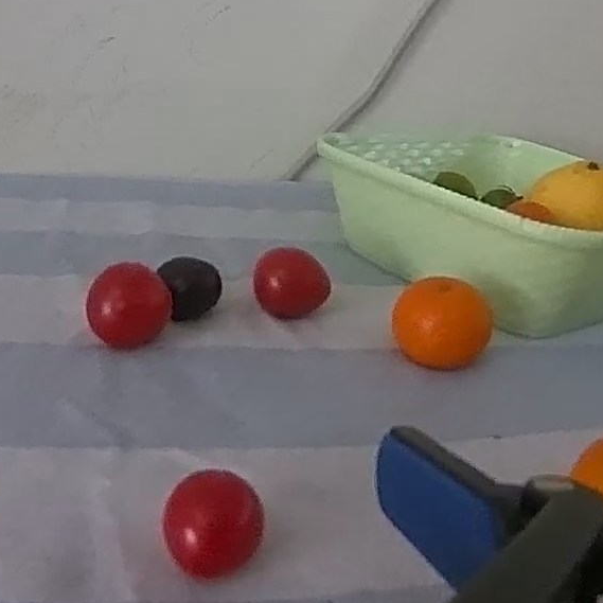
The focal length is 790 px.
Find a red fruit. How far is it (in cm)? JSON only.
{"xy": [212, 524], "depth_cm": 17.2}
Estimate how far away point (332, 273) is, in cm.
36.2
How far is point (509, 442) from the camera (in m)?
0.239
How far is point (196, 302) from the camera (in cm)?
29.8
